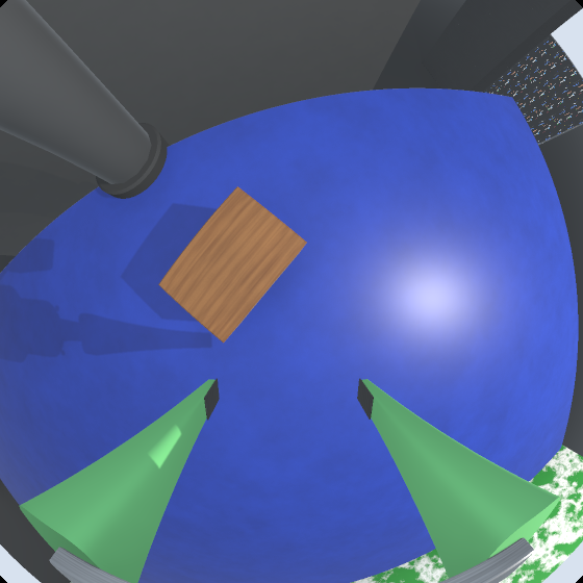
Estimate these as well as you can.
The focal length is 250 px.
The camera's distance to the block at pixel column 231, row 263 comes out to 16.0 cm.
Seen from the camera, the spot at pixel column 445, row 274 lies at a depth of 24.7 cm.
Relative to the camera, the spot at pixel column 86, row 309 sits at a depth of 22.8 cm.
